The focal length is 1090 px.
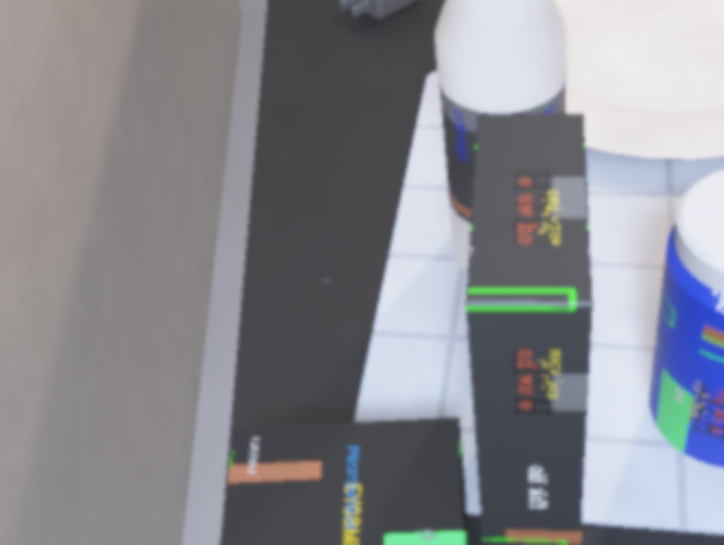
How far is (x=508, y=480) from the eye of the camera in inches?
15.12

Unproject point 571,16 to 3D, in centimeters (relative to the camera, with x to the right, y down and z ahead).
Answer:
(14.1, -17.2, 71.9)

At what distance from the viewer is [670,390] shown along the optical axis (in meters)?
0.461

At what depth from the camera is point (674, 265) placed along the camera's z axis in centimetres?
42.1

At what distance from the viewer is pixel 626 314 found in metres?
0.544

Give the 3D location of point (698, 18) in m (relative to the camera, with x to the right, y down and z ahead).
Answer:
(0.222, -0.167, 0.702)

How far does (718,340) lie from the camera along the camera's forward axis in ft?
1.363

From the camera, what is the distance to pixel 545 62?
47.0 centimetres

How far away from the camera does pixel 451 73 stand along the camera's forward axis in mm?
482

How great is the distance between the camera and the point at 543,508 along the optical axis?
0.395 metres

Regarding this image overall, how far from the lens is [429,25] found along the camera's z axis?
2.430ft
